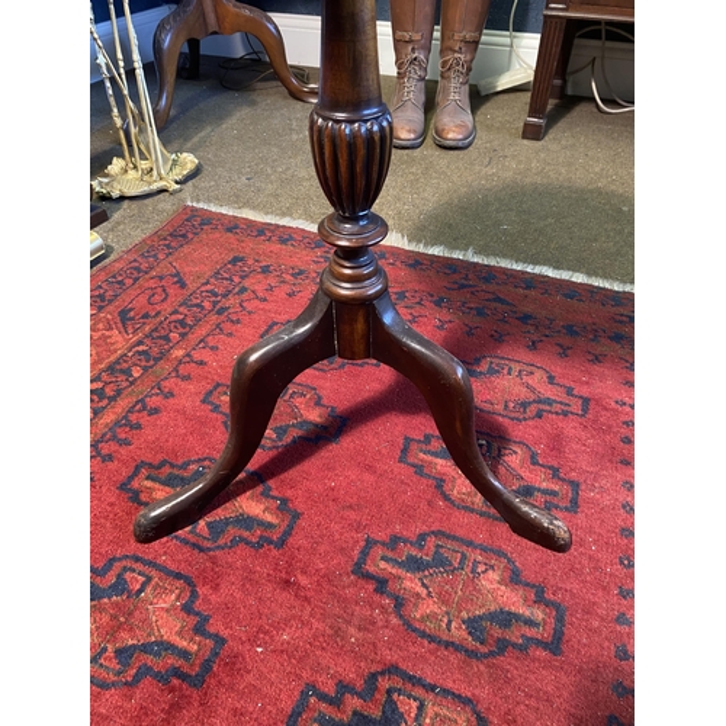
> I want to know how far the outswept cabriole leg at (456, 418) is from the camera. I need it in inches. Digits only.
38.0
> In this picture, how far from the camera is the tripod base at (347, 344), in inches? Digits only.
37.7
> Between point (378, 478) and point (344, 116), which is further from where the shot was taken?
point (378, 478)
> Less than 50 inches between the lens and point (357, 282)?
yes
> What's the range from the camera to point (201, 251), in inches? Digits only.
52.7
> Could you work out the distance between the outswept cabriole leg at (456, 418) and the tripod base at (347, 344), in inches? Digits only.
5.1
